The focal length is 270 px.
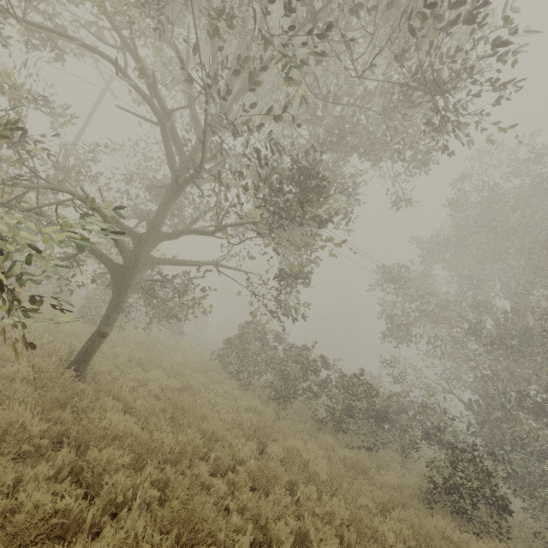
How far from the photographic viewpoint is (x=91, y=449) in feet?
14.7

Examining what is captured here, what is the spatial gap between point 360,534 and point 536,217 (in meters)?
12.7

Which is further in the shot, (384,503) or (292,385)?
(292,385)

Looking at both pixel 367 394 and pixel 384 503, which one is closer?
pixel 384 503

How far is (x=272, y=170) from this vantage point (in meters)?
5.58

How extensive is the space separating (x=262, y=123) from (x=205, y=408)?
268 inches

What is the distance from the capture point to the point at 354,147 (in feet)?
27.6

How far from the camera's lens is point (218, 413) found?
8305 millimetres

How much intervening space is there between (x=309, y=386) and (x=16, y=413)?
33.9 ft

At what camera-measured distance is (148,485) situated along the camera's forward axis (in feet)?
13.3

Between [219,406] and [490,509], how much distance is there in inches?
319

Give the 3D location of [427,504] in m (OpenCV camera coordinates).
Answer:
(4.54, 6.81, 8.09)

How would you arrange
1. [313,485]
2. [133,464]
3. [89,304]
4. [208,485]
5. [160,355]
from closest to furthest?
[133,464] → [208,485] → [313,485] → [160,355] → [89,304]

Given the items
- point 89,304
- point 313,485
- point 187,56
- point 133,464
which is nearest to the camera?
point 133,464

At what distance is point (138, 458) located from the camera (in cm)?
488

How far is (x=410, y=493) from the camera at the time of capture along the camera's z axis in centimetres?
834

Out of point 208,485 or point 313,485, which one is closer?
point 208,485

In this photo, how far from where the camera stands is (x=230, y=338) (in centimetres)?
1503

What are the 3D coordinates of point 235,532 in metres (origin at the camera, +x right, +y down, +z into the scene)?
(-0.59, 3.97, 4.21)

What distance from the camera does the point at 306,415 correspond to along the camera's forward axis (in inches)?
478
